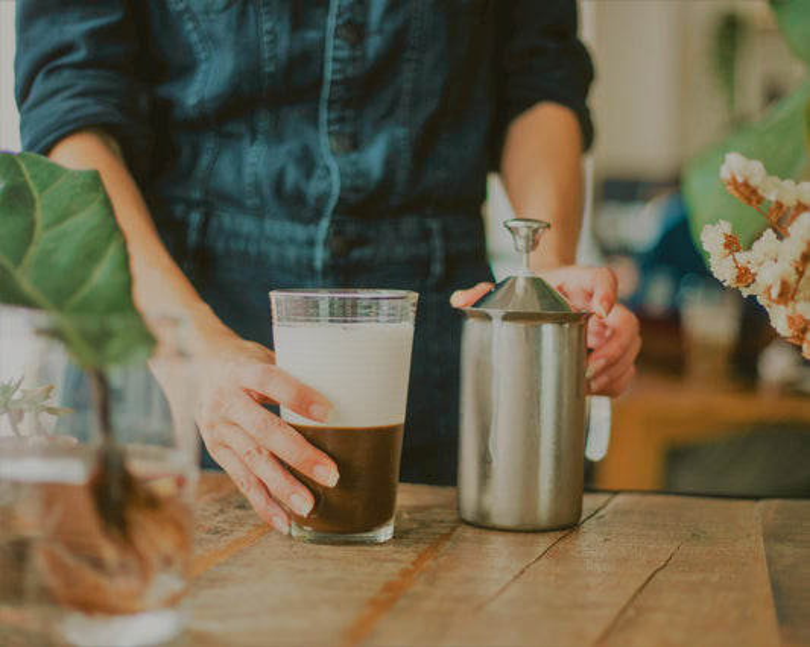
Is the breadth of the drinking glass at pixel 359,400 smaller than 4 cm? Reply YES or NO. NO.
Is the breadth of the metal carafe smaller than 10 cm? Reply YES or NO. YES.
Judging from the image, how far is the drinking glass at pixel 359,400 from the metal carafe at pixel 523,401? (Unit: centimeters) 10.5 cm.
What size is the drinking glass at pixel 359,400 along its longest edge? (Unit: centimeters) 14.8 cm.
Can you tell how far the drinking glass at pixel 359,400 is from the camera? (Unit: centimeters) 92.2 cm.
